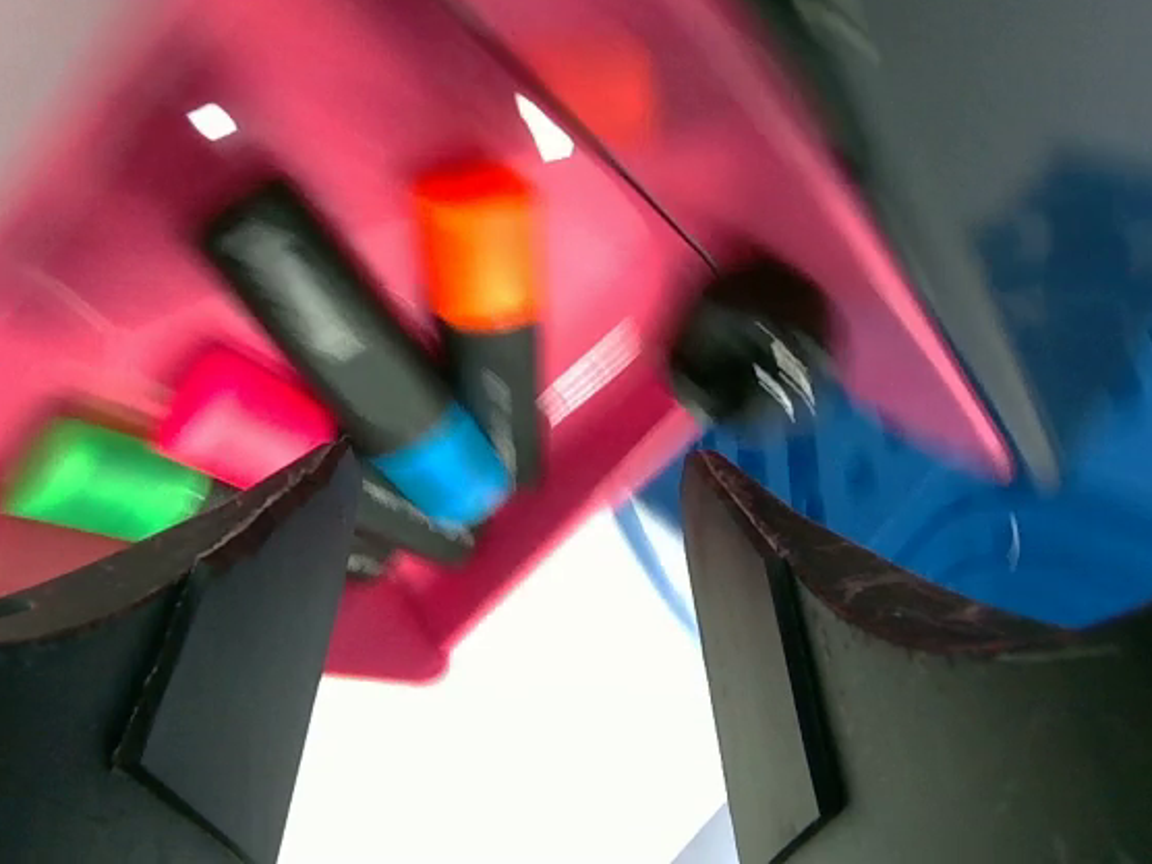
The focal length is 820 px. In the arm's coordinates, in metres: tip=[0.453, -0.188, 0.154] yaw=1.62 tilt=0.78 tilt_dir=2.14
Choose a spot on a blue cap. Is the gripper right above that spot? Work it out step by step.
Blue cap: at (448, 471)
Where the gripper would land: (369, 358)
Gap right in the picture ≈ 0.017 m
Gap up in the picture ≈ -0.039 m
Picture right, in the arm's axes = (cos(yaw), sin(yaw)) = (cos(1.62), sin(1.62)) = (-0.049, 0.999)
Picture up, in the arm's axes = (-sin(yaw), cos(yaw)) = (-0.999, -0.049)
Move = gap right × picture right + gap up × picture up = 0.017 × (-0.049, 0.999) + (-0.039) × (-0.999, -0.049) = (0.038, 0.019) m
New position = tip + move = (0.453, -0.188) + (0.038, 0.019) = (0.491, -0.169) m
Length of the move = √(0.038² + 0.019²) = 0.042 m
Lined up (within 0.02 m)? 0.042 ≥ 0.02, so no
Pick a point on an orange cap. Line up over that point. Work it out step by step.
Orange cap: at (475, 206)
Where the gripper would land: (369, 358)
Gap right in the picture ≈ 0.024 m
Gap up in the picture ≈ 0.034 m
Picture right, in the arm's axes = (cos(yaw), sin(yaw)) = (cos(1.62), sin(1.62)) = (-0.049, 0.999)
Picture up, in the arm's axes = (-sin(yaw), cos(yaw)) = (-0.999, -0.049)
Move = gap right × picture right + gap up × picture up = 0.024 × (-0.049, 0.999) + 0.034 × (-0.999, -0.049) = (-0.035, 0.022) m
New position = tip + move = (0.453, -0.188) + (-0.035, 0.022) = (0.418, -0.166) m
Length of the move = √((-0.035)² + 0.022²) = 0.041 m
Lined up before moving (within 0.02 m)? 0.041 ≥ 0.02, so no
